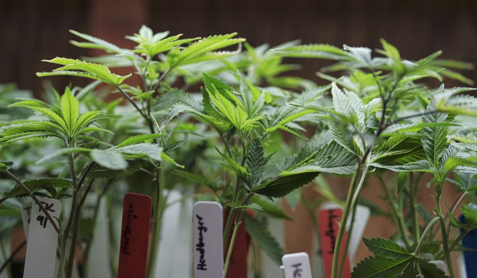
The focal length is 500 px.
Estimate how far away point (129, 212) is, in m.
0.325
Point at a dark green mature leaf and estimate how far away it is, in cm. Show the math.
Location: (327, 161)
Opposite edges: (280, 173), (355, 155)
Size in pixels = √((355 − 280)² + (173 − 155)²) = 77 px
Real size ≈ 4.5 cm
Depth = focal length × real size / size in pixels = 500 × 4.5 / 77 = 29.2 cm
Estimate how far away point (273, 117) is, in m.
0.318
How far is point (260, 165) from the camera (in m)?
0.307
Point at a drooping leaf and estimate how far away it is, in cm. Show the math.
Location: (284, 184)
Opposite edges: (255, 192), (318, 173)
Size in pixels = √((318 − 255)² + (192 − 173)²) = 66 px
Real size ≈ 4.1 cm
Depth = focal length × real size / size in pixels = 500 × 4.1 / 66 = 31.1 cm
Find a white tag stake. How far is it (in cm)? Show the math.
Location: (357, 229)
Opposite edges: (350, 260), (364, 205)
Size in pixels = √((364 − 350)² + (260 − 205)²) = 57 px
Real size ≈ 4.5 cm
Depth = focal length × real size / size in pixels = 500 × 4.5 / 57 = 39.5 cm
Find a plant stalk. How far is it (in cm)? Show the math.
Location: (396, 213)
Opposite edges: (379, 176), (409, 245)
Size in pixels = √((409 − 379)² + (245 − 176)²) = 75 px
Real size ≈ 5.5 cm
Depth = focal length × real size / size in pixels = 500 × 5.5 / 75 = 36.7 cm
